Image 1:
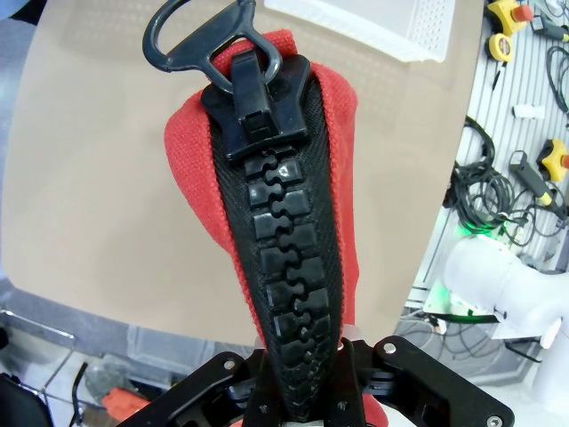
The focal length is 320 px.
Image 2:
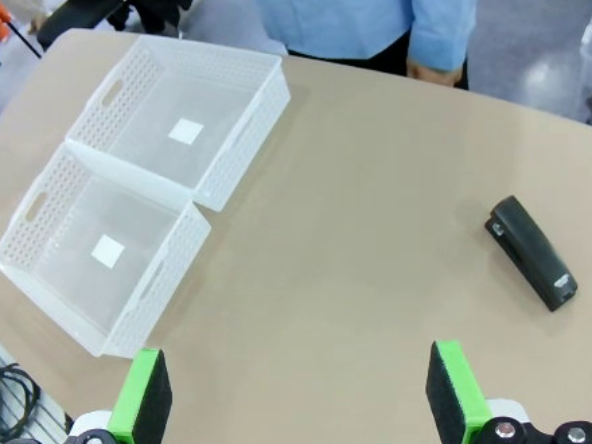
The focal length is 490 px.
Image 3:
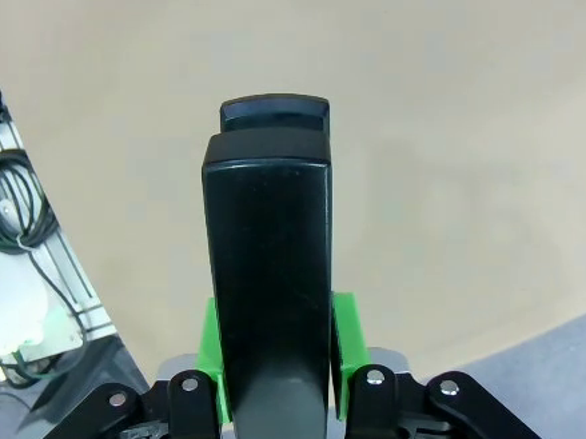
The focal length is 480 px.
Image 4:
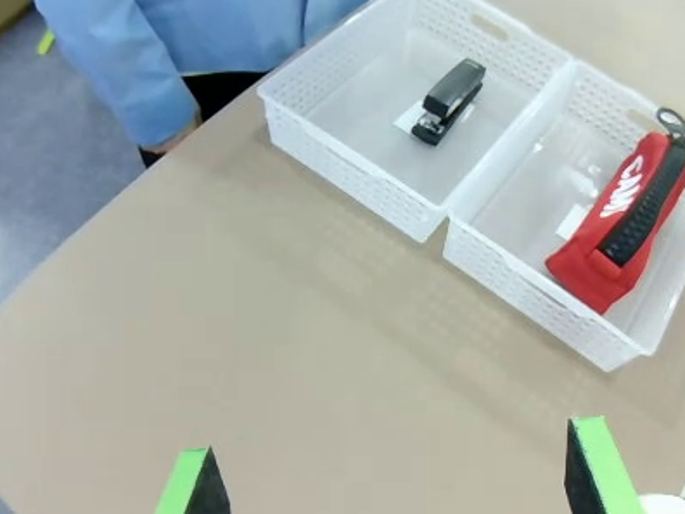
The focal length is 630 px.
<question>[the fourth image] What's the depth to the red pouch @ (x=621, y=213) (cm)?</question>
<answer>52.4</answer>
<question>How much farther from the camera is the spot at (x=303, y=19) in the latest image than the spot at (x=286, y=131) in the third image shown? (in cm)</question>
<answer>64.3</answer>
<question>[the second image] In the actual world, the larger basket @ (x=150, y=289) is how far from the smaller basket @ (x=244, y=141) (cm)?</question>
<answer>21.3</answer>
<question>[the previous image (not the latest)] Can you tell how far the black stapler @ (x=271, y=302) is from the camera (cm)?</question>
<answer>11.5</answer>
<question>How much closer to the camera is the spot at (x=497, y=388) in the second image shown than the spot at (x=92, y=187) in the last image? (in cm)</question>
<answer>126.7</answer>
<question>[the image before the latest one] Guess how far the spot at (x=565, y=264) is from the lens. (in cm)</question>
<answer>40.3</answer>
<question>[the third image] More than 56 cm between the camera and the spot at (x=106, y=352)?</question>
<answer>Yes</answer>
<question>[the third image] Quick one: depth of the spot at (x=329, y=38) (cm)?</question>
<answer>37.8</answer>
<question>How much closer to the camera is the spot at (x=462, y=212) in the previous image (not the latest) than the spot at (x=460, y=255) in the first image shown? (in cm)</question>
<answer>18.9</answer>
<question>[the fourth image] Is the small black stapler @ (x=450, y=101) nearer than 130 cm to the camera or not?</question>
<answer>Yes</answer>
